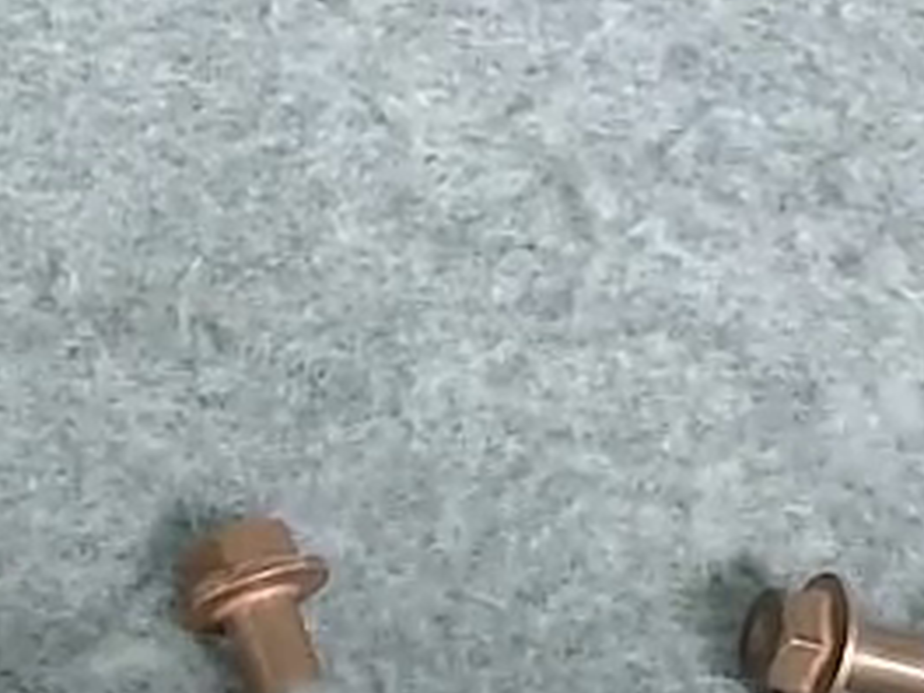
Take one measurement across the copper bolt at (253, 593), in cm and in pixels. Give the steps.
True size: about 2.3 cm
Opposite edges: (203, 535), (320, 669)
Size in the image = sqrt((320 - 203)^2 + (669 - 535)^2) = 178 px
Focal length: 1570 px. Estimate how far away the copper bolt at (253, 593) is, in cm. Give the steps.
Distance from the camera = focal length * true size / size in the image = 1570 * 2.3 / 178 = 20.3 cm
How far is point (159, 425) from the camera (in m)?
0.217
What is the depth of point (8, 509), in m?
0.208
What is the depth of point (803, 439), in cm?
23.2
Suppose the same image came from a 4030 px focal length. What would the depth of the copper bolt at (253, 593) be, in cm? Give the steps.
Distance from the camera = focal length * true size / size in the image = 4030 * 2.3 / 178 = 52.1 cm
